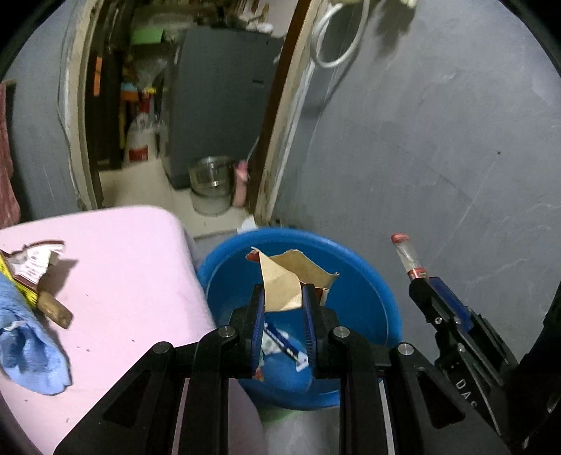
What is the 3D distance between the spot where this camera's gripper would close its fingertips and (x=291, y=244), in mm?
215

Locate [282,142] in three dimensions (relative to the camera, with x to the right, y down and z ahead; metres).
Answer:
(0.005, -0.349, 0.747)

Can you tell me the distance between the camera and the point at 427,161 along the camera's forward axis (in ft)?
1.416

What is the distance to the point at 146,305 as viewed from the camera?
0.407 ft

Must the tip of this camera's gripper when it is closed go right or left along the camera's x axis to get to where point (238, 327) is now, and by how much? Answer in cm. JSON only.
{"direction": "left", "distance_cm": 1.8}

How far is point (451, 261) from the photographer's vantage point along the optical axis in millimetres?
421

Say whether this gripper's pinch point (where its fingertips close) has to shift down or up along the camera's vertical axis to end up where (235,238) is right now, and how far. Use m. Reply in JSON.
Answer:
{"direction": "up", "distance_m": 0.032}

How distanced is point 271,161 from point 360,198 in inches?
14.80

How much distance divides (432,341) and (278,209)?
32.07 inches

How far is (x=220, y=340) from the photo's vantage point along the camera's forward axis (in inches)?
2.87

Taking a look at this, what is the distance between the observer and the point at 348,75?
0.553 metres

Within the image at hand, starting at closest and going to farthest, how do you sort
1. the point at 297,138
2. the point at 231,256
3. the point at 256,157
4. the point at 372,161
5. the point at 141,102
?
the point at 231,256 → the point at 372,161 → the point at 297,138 → the point at 256,157 → the point at 141,102

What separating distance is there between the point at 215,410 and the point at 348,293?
319 mm

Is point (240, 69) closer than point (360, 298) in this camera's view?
No

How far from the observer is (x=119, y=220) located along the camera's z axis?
0.175m

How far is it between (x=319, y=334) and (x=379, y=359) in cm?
2.7

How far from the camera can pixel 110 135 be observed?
901 mm

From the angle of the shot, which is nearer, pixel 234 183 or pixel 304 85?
pixel 304 85

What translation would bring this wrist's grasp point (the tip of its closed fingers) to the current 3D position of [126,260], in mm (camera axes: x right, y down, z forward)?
(-129, -15, 15)

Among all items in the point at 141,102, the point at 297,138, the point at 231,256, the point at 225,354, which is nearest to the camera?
the point at 225,354

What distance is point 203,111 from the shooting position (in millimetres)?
822

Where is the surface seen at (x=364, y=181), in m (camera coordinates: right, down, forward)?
(0.259, -0.171, 0.623)

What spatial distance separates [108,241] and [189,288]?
0.096 metres

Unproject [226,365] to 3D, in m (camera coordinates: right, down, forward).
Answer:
(-0.020, 0.046, 0.065)

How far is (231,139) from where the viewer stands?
1.002 m

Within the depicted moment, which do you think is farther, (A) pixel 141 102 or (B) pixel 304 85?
(A) pixel 141 102

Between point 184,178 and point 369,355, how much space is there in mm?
1136
